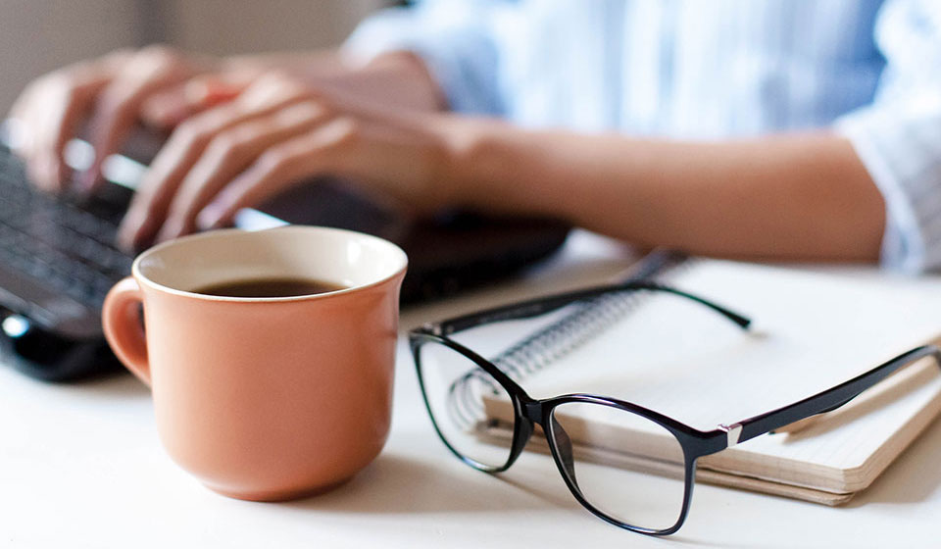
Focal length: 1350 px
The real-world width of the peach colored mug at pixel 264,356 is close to 8.7 centimeters.
